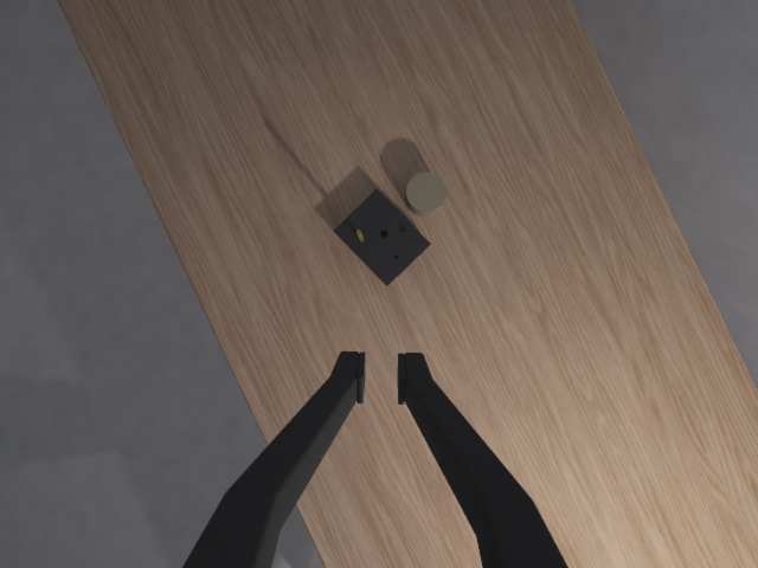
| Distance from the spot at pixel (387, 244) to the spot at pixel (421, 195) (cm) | 6.2 cm |
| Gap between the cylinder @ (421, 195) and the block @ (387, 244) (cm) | 1.3 cm |
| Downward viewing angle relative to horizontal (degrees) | 90° |
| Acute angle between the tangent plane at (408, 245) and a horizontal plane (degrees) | 0° |
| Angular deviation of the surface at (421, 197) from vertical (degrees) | 90° |
